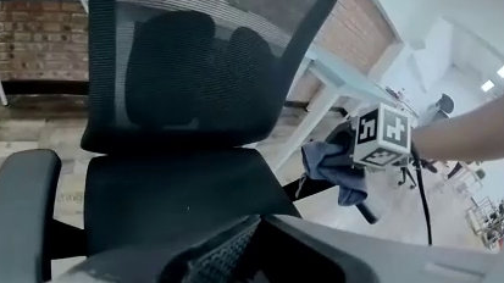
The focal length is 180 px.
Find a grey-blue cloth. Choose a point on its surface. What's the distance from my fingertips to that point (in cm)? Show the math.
Where the fingertips would meet: pixel (268, 208), depth ≈ 11.0 cm
Grey-blue cloth: pixel (326, 161), depth ≈ 37.6 cm
Forward = object depth - fingertip depth = 37.6 - 11.0 = 26.6 cm
Right of the fingertips ≈ 14.3 cm
Down from the fingertips ≈ 2.7 cm
Total distance = √(forward² + right² + down²) = √(26.6² + 14.3² + 2.7²) = 30.3 cm
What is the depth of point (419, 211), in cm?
168.8
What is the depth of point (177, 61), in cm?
29.4
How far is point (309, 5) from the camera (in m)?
0.37
